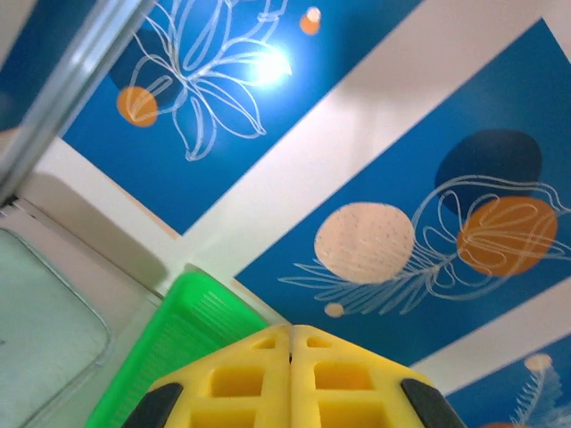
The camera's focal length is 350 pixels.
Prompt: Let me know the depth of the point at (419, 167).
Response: 0.552 meters

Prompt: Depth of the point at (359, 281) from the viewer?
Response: 0.655 meters

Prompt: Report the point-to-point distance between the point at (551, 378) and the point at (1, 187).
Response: 1.116 meters

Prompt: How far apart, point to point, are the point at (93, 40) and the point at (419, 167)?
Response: 0.500 meters

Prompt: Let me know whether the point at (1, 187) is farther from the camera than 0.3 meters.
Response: yes

